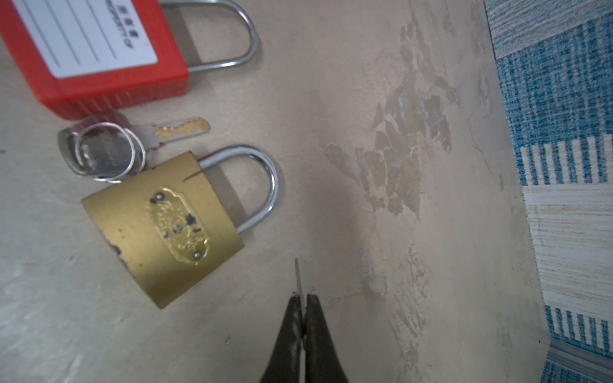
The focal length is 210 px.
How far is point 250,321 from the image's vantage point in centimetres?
11.6

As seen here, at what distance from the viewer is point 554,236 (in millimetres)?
382

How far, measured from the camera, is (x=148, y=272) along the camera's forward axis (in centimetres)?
8.1

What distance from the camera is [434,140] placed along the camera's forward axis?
0.217m

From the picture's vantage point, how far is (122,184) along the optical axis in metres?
0.079

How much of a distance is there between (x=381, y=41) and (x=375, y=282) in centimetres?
18.3

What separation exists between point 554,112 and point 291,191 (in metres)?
0.433

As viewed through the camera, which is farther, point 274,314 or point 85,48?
point 274,314

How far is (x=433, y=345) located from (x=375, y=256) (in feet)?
0.409

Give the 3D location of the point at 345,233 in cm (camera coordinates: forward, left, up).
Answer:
(15.3, -3.0, -2.9)

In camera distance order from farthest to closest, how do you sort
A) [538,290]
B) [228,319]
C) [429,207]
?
[538,290]
[429,207]
[228,319]

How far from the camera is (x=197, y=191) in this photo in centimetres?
9.0

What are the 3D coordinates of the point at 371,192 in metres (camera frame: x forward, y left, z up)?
(0.168, -0.053, -0.003)

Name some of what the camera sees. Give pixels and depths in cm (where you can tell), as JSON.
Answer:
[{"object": "thin metal key", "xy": [298, 275], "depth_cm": 13.3}, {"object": "brass padlock", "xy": [162, 228], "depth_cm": 8.3}, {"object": "ring", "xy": [109, 149]}, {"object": "red padlock", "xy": [96, 53], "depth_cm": 7.1}]

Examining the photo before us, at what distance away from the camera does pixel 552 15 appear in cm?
28.0

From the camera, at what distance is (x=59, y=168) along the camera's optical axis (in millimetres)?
80

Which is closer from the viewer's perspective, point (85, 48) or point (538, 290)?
point (85, 48)

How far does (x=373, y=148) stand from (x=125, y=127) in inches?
5.98
